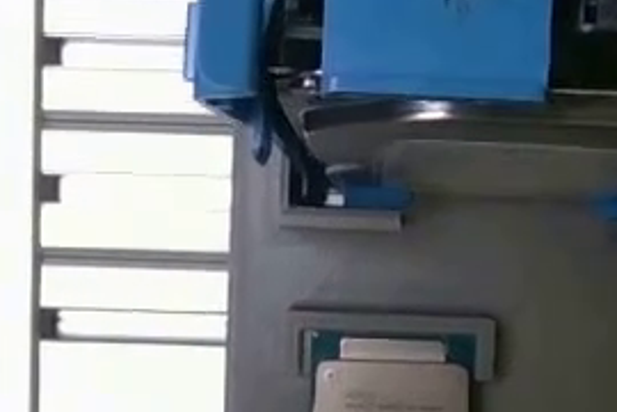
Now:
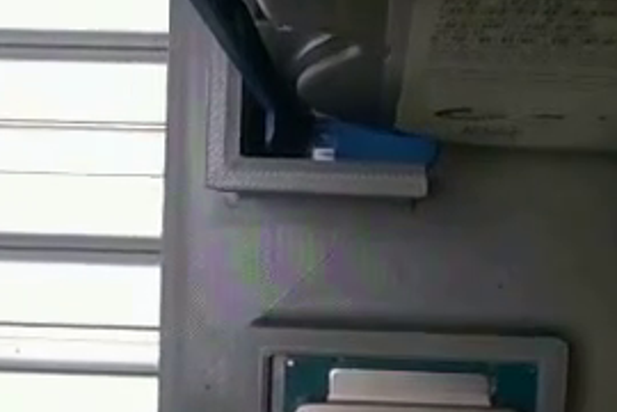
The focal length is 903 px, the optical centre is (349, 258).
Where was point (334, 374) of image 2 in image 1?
[343, 342]
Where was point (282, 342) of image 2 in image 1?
[309, 321]
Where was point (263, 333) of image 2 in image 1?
[297, 315]
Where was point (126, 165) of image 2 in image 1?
[205, 204]
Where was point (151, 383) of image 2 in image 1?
[221, 350]
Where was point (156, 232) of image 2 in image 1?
[226, 249]
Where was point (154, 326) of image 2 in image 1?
[223, 311]
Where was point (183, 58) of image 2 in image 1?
[244, 134]
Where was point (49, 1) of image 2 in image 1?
[151, 93]
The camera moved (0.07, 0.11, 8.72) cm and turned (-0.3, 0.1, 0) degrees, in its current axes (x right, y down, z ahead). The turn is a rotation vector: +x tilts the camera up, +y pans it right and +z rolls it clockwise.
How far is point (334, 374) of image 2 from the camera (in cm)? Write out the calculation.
Match in image 1: (343, 342)
Lens distortion: small
Without the rotation = (343, 342) rotated by (0.3, -0.1, 0) degrees = (341, 337)
Parallax in y = 337 - 374 = -37 px
Pixels from centre = 337 - 258 = 79 px
Depth = (focal length * move down - pixels from centre * move ahead) / parallax = (903 * 0.11 - 79 * 8.72) / (-37) = (99.33 - 688.88) / (-37) = -589.55 / (-37) = 15.9 cm
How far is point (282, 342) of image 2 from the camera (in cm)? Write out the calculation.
Match in image 1: (309, 321)
Lens distortion: small
Without the rotation = (309, 321) rotated by (0.3, -0.1, 0) degrees = (307, 316)
Parallax in y = 316 - 342 = -26 px
Pixels from centre = 316 - 258 = 58 px
Depth = (focal length * move down - pixels from centre * move ahead) / parallax = (903 * 0.11 - 58 * 8.72) / (-26) = (99.33 - 505.76) / (-26) = -406.43 / (-26) = 15.6 cm
